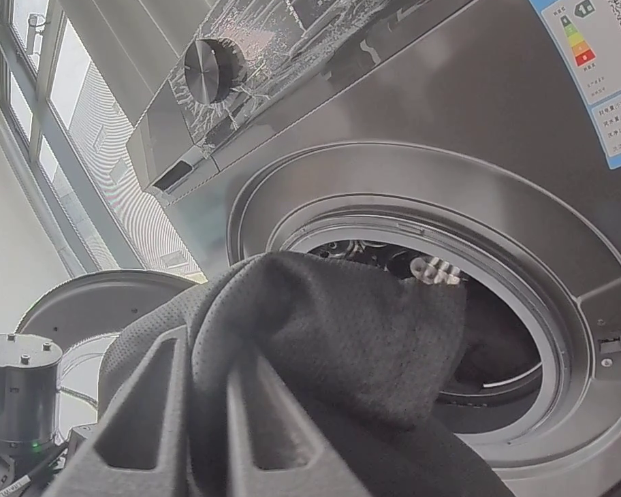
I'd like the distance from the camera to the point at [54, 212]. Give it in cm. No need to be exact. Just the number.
298
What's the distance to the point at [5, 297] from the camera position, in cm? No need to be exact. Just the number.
268
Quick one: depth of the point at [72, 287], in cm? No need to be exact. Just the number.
43
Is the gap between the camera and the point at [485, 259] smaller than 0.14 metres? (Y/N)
N
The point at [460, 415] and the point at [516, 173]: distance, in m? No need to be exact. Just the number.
0.34
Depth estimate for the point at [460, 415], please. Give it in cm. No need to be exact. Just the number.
43
